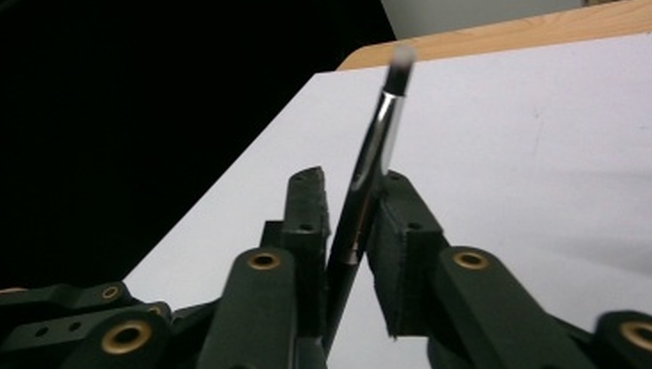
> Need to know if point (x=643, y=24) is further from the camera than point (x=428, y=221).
yep
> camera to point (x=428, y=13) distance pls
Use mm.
1568 mm
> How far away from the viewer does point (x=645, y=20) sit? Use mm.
345 mm
